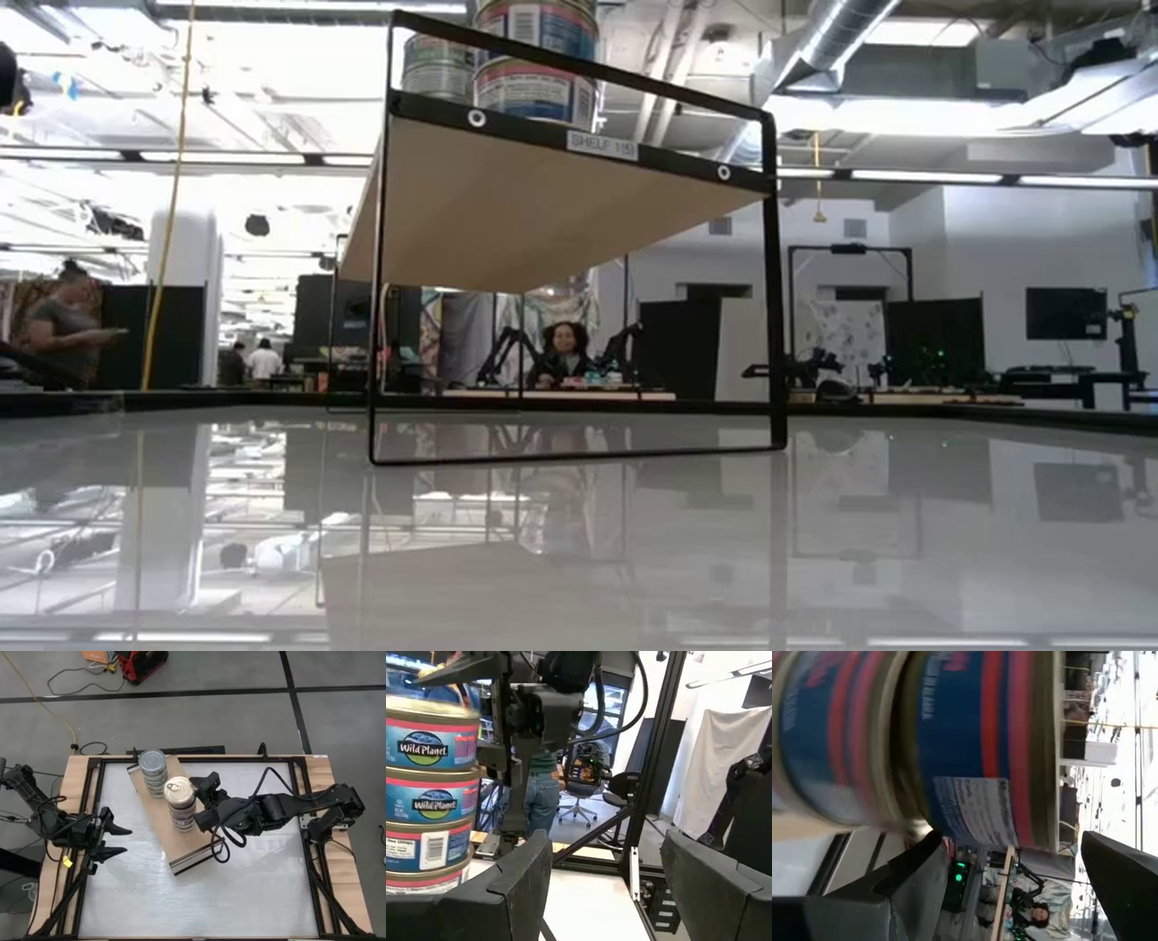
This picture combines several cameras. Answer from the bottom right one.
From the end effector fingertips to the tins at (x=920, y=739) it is 0.06 m.
